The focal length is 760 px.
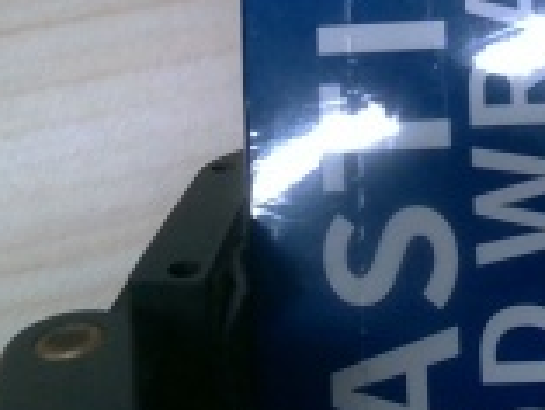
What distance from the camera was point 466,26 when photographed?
80 mm

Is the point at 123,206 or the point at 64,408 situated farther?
the point at 123,206

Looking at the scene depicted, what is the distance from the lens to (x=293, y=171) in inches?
3.34

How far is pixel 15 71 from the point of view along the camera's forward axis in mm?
134

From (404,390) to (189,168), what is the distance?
2.55 inches

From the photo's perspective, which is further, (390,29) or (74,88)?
(74,88)

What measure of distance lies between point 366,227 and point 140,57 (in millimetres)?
66

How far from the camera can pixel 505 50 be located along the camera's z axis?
0.259 ft

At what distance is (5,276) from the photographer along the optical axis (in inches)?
5.31

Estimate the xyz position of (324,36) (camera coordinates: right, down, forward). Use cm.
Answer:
(0.6, -1.9, 8.3)

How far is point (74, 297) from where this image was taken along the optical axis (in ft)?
0.44

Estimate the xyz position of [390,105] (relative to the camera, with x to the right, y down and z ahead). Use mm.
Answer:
(13, -11, 82)

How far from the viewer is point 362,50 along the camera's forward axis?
0.08 meters

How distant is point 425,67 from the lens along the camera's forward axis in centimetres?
8.1

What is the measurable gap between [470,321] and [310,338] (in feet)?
0.06

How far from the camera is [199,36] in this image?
133mm

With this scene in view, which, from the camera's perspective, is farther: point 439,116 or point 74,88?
point 74,88

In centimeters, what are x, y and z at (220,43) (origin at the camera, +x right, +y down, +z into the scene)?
(-0.9, -2.8, 13.2)

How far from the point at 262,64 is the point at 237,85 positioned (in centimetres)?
4.8

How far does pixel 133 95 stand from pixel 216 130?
0.01 m
